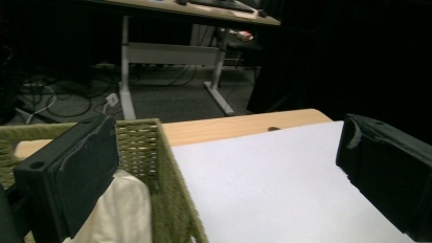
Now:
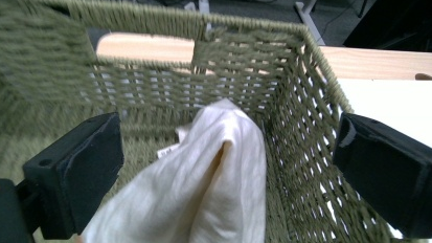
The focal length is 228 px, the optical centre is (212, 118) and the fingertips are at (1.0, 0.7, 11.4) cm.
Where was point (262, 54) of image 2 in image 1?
[136, 138]
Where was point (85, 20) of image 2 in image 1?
[10, 137]
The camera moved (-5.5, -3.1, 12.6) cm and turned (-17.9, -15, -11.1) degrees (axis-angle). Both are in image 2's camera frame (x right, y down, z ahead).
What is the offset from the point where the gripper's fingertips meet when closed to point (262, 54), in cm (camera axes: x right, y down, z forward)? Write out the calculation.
Match in image 1: (136, 138)
Lens distortion: small
Corrected for the turn = (136, 138) rotated by (17.9, 15, 11.1) degrees = (202, 58)
Parallax in x = 202 − 262 = -60 px
Pixels from centre = 202 − 212 = -10 px
Depth = (focal length × move right − pixels from centre × move ahead) ÷ parallax = (228 × (-5.5) − (-10) × 12.6) ÷ (-60) = (-1254 − (-126)) ÷ (-60) = -1128 ÷ (-60) = 18.8 cm
Right of the camera = (x − centre x) × depth ÷ focal length = (262 − 212) × 18.8 ÷ 228 = 4.1 cm
Down from the camera = (y − centre y) × depth ÷ focal length = (54 − 118) × 18.8 ÷ 228 = -5.3 cm
Offset = (right, down, depth) − fingertips = (4.1, -5.3, 18.8) − (1.0, 0.7, 11.4) = (3.1, -6.0, 7.4) cm
Between the fingers? no
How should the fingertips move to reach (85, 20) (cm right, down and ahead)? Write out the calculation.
Match in image 1: (10, 137)
Lens distortion: small, but there's too little parallax to triangulate reliably
Depth by eye ≈ 15.4 cm
Right of the camera = (x − centre x) × depth ÷ focal length = (85 − 212) × 15.4 ÷ 228 = -8.6 cm
Down from the camera = (y − centre y) × depth ÷ focal length = (20 − 118) × 15.4 ÷ 228 = -6.6 cm
Offset = (right, down, depth) − fingertips = (-8.6, -6.6, 15.4) − (1.0, 0.7, 11.4) = (-9.6, -7.3, 4.0) cm
Between the fingers? no
